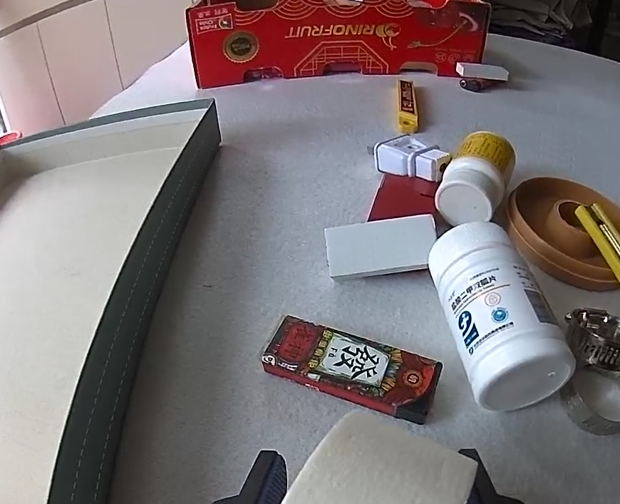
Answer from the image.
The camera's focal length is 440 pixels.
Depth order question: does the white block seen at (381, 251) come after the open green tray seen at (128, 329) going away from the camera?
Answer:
Yes.
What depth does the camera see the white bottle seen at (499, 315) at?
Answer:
13.5 cm.
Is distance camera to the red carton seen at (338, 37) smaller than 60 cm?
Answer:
Yes.
